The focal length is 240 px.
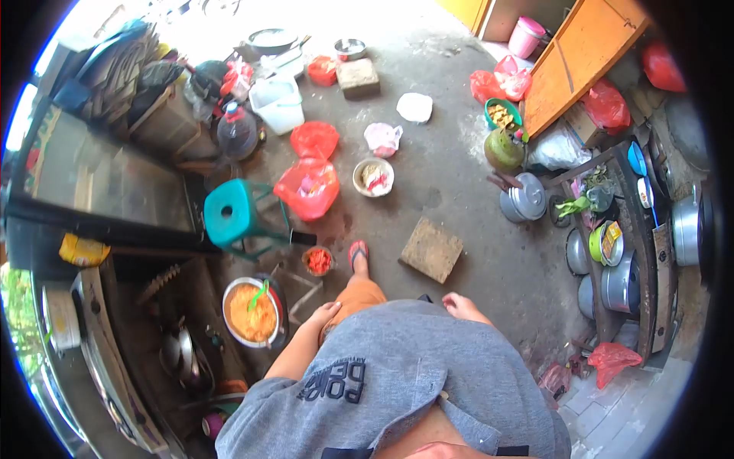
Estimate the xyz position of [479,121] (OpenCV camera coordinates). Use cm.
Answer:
(86.1, -79.4, 136.0)

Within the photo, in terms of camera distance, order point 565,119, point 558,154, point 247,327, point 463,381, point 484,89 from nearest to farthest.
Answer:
point 463,381
point 247,327
point 565,119
point 558,154
point 484,89

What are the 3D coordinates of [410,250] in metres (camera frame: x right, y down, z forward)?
(0.261, 0.078, 1.154)

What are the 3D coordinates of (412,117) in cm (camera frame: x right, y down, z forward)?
(36.5, -77.8, 139.4)

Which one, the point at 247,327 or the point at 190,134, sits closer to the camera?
the point at 247,327

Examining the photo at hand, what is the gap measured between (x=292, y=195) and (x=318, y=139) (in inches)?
18.87

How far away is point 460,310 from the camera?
498 millimetres

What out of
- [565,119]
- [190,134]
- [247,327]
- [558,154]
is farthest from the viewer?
[190,134]

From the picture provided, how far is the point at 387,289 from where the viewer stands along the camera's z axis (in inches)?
50.41

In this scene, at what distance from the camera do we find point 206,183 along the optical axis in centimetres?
129.2

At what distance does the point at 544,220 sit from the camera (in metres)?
1.21

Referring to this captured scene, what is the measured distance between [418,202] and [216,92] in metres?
1.52

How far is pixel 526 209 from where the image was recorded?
1.08m

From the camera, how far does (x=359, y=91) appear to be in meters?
1.39

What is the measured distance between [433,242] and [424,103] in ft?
3.07

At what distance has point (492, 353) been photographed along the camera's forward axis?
21.3cm

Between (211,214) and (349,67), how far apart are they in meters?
1.35

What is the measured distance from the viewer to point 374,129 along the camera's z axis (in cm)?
131.0

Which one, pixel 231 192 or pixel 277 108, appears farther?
pixel 277 108

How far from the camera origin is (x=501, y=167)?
46.66 inches

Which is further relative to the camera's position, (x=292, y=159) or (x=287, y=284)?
(x=292, y=159)

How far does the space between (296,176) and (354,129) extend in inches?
21.16

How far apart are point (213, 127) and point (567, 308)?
298.4 centimetres
